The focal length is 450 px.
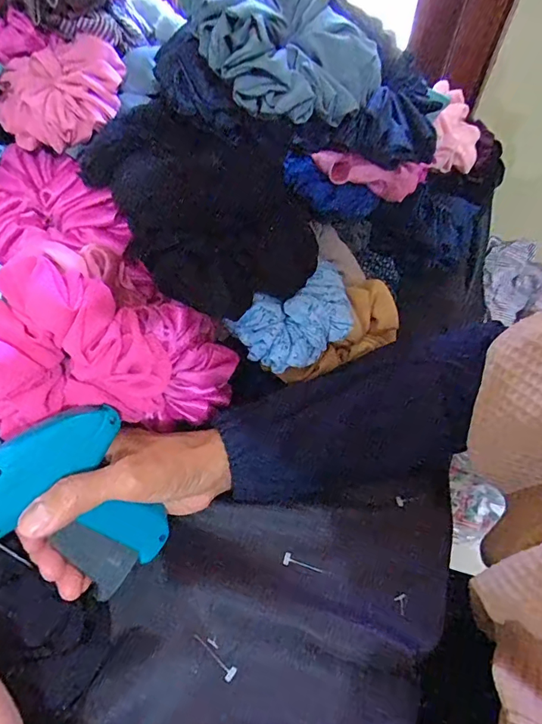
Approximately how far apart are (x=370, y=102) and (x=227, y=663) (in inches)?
15.28

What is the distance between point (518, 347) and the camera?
303mm

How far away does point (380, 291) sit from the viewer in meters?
0.380

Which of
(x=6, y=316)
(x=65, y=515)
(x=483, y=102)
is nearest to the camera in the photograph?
(x=65, y=515)

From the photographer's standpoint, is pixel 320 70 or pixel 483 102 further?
pixel 483 102

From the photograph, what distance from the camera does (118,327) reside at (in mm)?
275

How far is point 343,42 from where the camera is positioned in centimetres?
29.3

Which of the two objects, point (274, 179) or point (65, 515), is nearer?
point (65, 515)

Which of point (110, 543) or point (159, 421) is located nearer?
point (110, 543)

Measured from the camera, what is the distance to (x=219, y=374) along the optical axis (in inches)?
13.14

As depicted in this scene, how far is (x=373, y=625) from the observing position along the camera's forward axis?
0.972 feet

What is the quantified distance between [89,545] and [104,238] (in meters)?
0.215

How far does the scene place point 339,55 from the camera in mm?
289

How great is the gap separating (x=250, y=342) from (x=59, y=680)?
0.780 feet

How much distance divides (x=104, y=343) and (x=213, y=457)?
101 millimetres

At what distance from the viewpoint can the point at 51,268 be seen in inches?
10.63

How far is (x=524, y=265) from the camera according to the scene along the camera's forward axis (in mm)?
687

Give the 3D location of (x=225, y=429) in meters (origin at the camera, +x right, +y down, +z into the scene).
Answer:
(-0.036, 0.053, 0.353)

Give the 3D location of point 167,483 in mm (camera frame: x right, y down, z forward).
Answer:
(-62, 73, 273)

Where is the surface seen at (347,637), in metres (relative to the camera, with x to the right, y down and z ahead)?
(0.049, 0.177, 0.292)

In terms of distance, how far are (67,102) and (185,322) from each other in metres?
0.180

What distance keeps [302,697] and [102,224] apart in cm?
34.4

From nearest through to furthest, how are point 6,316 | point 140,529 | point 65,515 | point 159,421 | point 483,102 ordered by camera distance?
point 65,515 → point 6,316 → point 140,529 → point 159,421 → point 483,102
